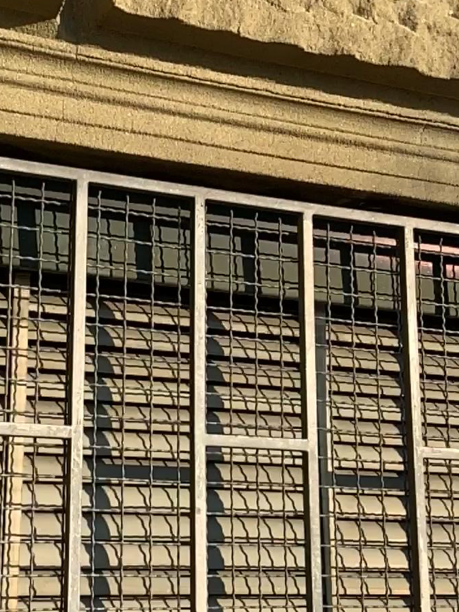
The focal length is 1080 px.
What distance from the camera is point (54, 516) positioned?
1.58 meters

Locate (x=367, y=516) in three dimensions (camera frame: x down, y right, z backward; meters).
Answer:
(0.35, 0.23, -1.84)

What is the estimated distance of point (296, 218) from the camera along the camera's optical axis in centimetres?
178

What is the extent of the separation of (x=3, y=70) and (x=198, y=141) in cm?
31

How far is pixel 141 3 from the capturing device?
1548mm

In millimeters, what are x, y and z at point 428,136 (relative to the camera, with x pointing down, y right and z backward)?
(-280, 328, -1841)

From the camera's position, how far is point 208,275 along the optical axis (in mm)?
1688

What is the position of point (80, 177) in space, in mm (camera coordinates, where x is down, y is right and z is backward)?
(-188, -218, -1582)

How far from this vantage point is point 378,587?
1823 millimetres

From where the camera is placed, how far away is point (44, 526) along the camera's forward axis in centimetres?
157

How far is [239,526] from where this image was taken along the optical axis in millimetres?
1672

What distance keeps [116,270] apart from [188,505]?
370 millimetres

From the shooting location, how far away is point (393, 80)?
179 cm

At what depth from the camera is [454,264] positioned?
1944 millimetres
